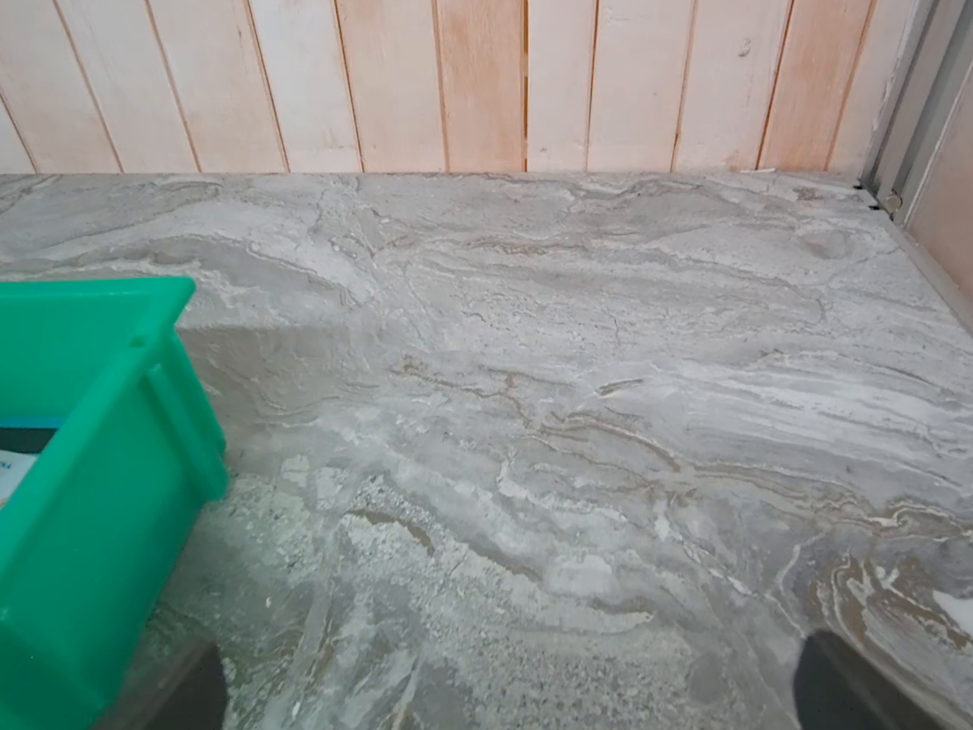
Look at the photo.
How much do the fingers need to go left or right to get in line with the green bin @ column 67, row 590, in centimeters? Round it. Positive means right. -12
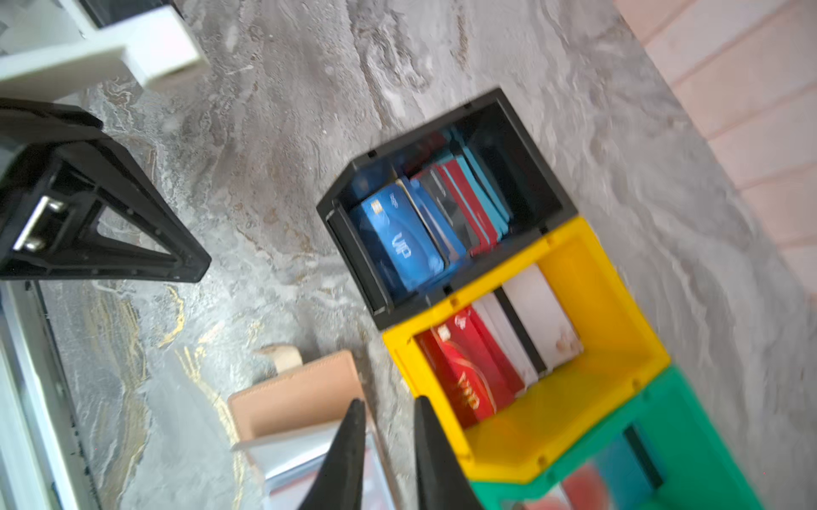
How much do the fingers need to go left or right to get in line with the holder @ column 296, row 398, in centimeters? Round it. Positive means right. -8
